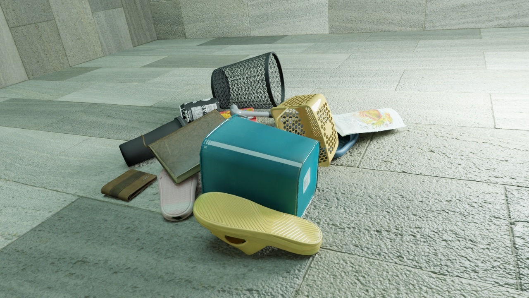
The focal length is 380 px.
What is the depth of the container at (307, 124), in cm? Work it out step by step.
Edges: (294, 96), (323, 166)
True span parallel to the image plane ~ 19.7 cm
Apparent span = sqrt((323 - 294)**2 + (166 - 96)**2) = 76 px
Distance from the camera = focal length * true span / apparent span = 380 * 19.7 / 76 = 98.5 cm
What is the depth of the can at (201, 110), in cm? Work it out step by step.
Edges: (181, 115), (217, 100)
True span parallel to the image plane ~ 14.9 cm
Apparent span = sqrt((217 - 181)**2 + (115 - 100)**2) = 39 px
Distance from the camera = focal length * true span / apparent span = 380 * 14.9 / 39 = 145.2 cm
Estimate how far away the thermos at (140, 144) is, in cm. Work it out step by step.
Edges: (122, 155), (187, 123)
True span parallel to the image plane ~ 22.9 cm
Apparent span = sqrt((187 - 122)**2 + (155 - 123)**2) = 72 px
Distance from the camera = focal length * true span / apparent span = 380 * 22.9 / 72 = 120.9 cm
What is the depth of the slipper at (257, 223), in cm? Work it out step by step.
Edges: (193, 207), (318, 250)
True span parallel to the image plane ~ 26.4 cm
Apparent span = sqrt((318 - 193)**2 + (250 - 207)**2) = 132 px
Distance from the camera = focal length * true span / apparent span = 380 * 26.4 / 132 = 76.0 cm
